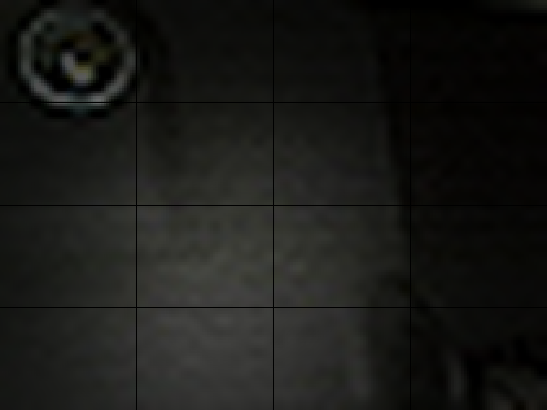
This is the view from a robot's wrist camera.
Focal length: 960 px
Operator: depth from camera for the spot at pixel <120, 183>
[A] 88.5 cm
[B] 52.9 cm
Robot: B
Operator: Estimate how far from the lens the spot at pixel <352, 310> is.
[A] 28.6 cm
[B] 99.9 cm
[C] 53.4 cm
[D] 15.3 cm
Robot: C
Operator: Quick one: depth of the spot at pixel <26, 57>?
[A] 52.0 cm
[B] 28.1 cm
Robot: A
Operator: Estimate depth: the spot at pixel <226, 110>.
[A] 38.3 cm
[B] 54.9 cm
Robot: B
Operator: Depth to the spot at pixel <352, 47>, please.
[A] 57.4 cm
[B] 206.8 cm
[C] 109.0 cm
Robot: A
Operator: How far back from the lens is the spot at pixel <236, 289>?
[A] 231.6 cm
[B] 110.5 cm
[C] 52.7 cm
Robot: C
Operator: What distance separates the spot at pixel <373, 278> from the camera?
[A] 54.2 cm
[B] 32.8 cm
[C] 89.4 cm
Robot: A
